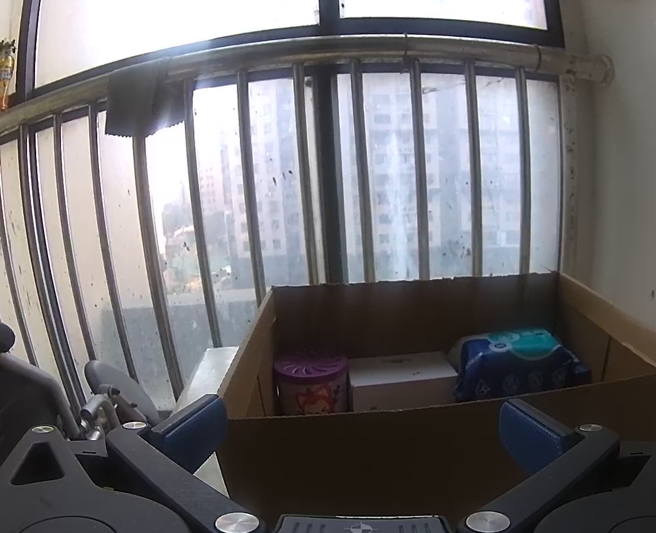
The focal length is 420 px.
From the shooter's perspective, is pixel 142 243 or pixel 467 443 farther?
pixel 142 243

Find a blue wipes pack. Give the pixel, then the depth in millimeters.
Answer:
(521,362), 306 millimeters

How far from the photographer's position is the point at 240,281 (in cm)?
85.0

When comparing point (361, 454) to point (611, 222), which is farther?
point (611, 222)

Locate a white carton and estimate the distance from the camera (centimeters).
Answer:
[402, 379], 32.6 centimeters

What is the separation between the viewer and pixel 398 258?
0.850 meters

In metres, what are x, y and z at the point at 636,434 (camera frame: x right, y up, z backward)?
(0.169, -0.090, -0.174)

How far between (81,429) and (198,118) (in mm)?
595

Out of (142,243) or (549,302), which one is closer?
(549,302)

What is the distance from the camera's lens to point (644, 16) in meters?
0.518

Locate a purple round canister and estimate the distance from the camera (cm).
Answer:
[311, 385], 32.1 cm

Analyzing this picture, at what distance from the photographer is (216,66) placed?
726 mm

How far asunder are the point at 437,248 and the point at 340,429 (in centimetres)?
70.6

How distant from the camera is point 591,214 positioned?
80.5 centimetres

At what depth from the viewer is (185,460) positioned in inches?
4.33

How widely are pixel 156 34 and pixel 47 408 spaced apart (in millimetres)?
786

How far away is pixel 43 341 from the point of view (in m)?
0.914

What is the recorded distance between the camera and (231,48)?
0.720 meters

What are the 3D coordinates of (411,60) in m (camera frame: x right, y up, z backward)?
(0.149, 0.391, -0.721)

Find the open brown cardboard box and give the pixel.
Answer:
[453,438]

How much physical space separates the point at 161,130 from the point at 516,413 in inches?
32.31
